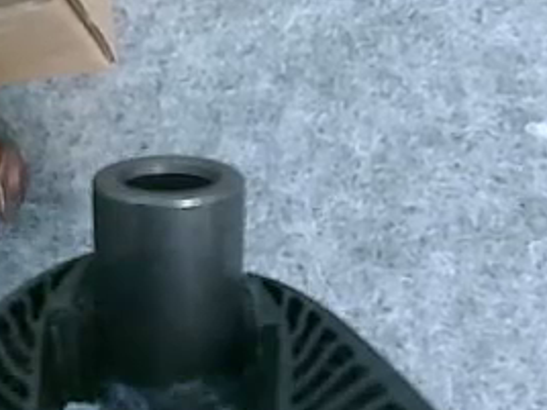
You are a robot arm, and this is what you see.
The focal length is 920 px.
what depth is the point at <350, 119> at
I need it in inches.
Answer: Its depth is about 7.7 inches.
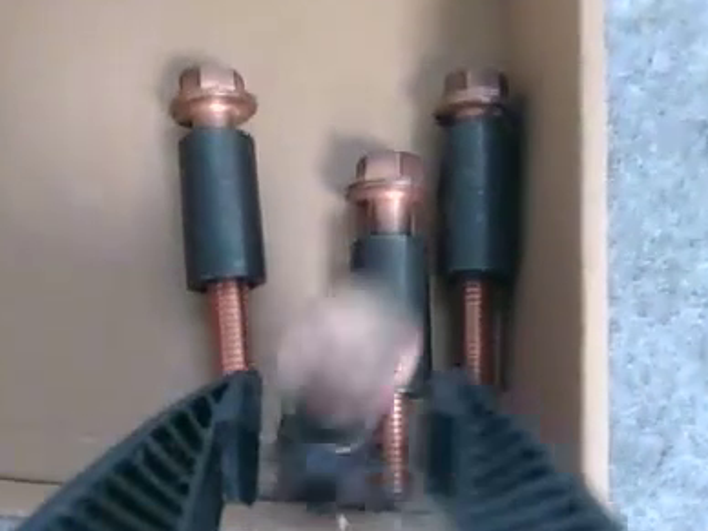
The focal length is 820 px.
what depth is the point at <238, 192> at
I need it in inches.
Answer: Its depth is about 7.2 inches.
